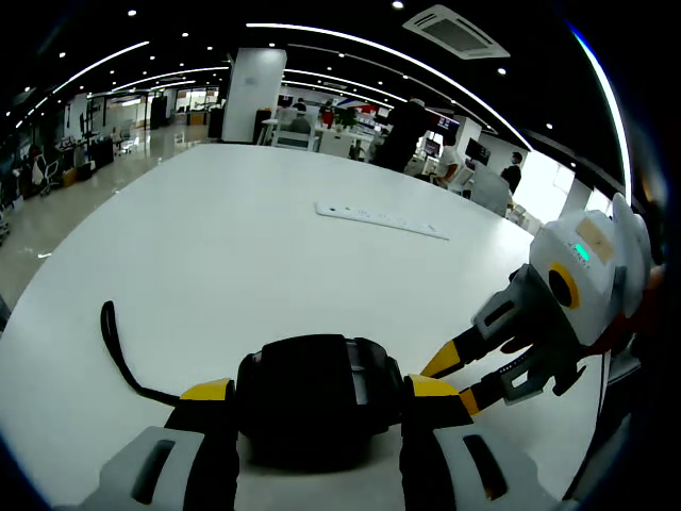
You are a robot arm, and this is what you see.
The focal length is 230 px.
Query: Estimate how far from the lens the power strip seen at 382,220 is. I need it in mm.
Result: It's 406 mm away.
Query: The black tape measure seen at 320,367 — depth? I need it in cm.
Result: 7.4 cm from the camera.
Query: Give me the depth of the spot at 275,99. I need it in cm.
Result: It's about 379.5 cm away.
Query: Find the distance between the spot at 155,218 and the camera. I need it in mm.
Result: The spot at 155,218 sits about 256 mm away.
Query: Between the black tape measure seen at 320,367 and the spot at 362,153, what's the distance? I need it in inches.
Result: I'd say 138.9 in.
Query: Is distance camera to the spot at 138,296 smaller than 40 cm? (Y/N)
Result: Y
